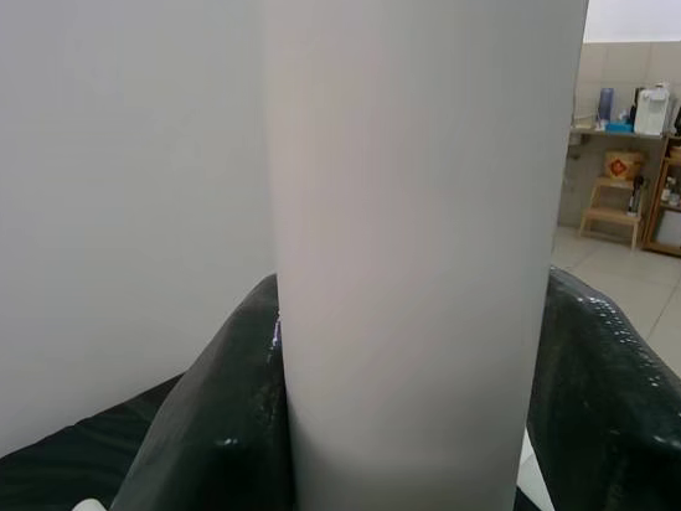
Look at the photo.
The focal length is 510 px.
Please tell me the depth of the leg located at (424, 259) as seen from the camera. Approximately 0.054 m.
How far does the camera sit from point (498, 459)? It's 0.063 m away.
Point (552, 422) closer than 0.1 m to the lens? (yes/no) yes
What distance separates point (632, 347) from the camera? 0.064 m.
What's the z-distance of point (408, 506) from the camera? Roughly 0.063 m.
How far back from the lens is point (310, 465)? Approximately 0.063 m.
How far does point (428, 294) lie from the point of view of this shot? Somewhere near 0.055 m.
